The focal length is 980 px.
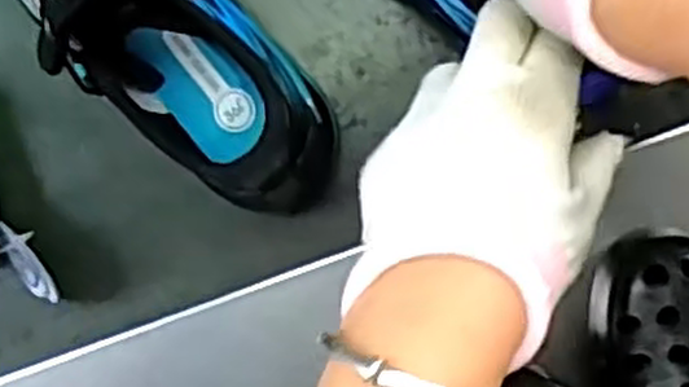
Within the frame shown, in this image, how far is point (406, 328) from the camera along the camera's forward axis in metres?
0.29

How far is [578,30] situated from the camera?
0.30 m

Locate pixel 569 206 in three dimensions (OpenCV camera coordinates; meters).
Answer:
(0.073, 0.004, 0.321)

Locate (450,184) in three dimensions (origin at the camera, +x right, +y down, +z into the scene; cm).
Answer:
(3.4, -0.3, 32.2)

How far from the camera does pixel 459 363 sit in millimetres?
287

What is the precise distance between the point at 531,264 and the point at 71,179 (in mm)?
279

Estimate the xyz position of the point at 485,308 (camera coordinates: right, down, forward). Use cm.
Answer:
(4.2, 3.5, 29.5)

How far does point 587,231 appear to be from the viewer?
33.2cm

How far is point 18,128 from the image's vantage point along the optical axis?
501 millimetres

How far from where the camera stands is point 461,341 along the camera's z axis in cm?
28.9

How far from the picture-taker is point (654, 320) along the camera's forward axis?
0.37 metres

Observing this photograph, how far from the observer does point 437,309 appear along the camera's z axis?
291 millimetres

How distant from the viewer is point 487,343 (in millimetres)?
293

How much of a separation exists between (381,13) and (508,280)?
8.29 inches

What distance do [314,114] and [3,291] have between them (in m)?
0.19
